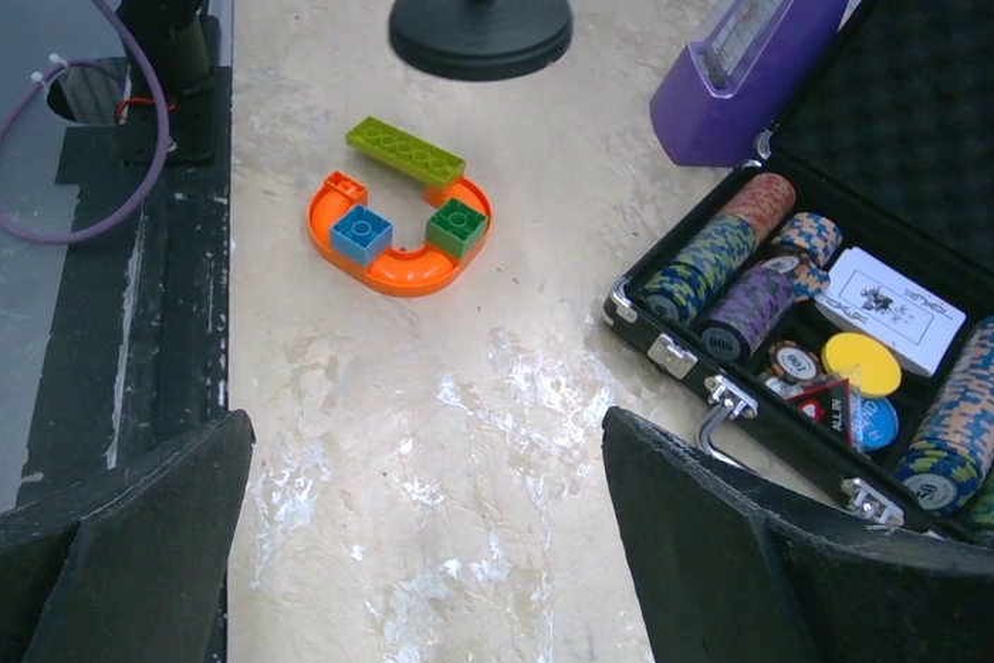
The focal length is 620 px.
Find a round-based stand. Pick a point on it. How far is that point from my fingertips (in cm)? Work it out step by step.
Where the fingertips would meet: at (422, 458), depth ~ 14.8 cm
Round-based stand: at (462, 39), depth ~ 33.5 cm
Forward = object depth - fingertip depth = 33.5 - 14.8 = 18.7 cm
Right of the fingertips ~ 1.9 cm
Down from the fingertips ~ -19.5 cm
Total distance = sqrt(forward**2 + right**2 + down**2) = sqrt(18.7**2 + 1.9**2 + (-19.5)**2) = 27.1 cm
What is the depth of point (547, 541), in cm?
35.9
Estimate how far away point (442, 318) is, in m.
0.435
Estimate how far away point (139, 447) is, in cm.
36.4
